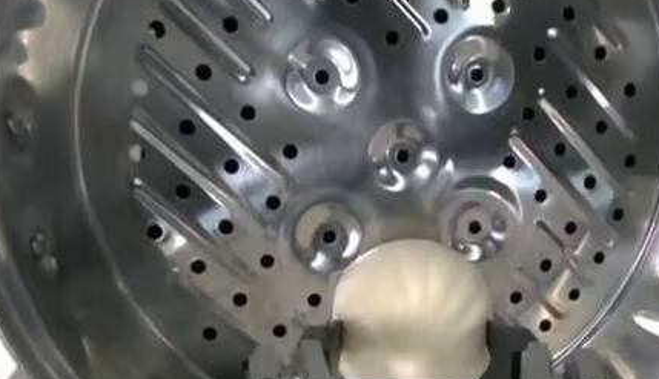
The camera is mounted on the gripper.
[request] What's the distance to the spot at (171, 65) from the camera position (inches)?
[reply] Estimated at 9 in.
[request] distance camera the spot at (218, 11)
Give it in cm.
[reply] I'd estimate 22 cm.
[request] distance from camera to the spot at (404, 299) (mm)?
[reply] Depth: 222 mm.
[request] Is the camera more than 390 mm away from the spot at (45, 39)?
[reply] nope
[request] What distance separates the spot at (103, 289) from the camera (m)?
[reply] That's 0.22 m.
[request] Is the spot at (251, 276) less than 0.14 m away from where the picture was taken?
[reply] nope
